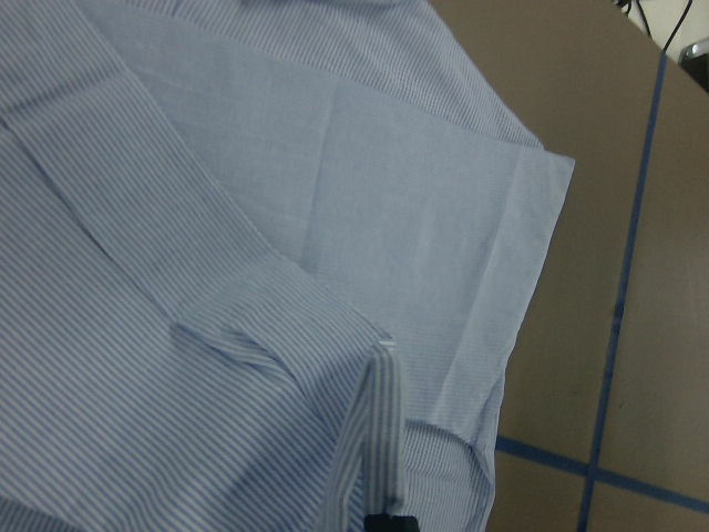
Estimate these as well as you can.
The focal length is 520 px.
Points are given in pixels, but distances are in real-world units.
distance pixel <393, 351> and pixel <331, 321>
4.7 centimeters
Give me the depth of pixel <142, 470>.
19.3 centimeters
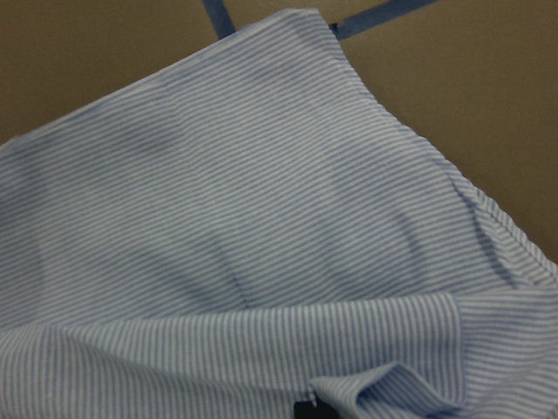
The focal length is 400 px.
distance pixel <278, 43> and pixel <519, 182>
13.1 centimeters
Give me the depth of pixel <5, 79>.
20.4 centimeters
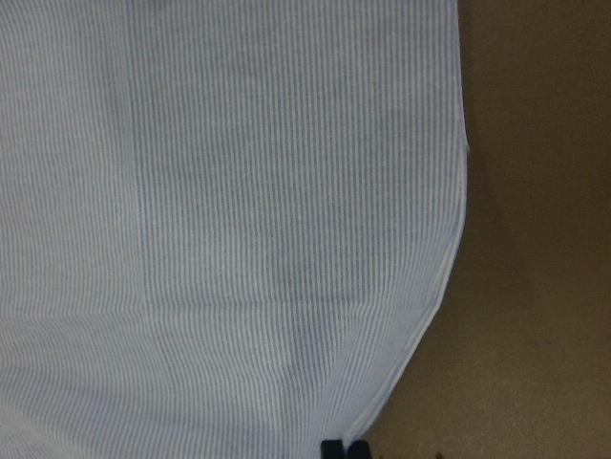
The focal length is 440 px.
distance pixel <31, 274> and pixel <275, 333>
13.3 centimeters
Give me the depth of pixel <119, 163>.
21.7 centimeters
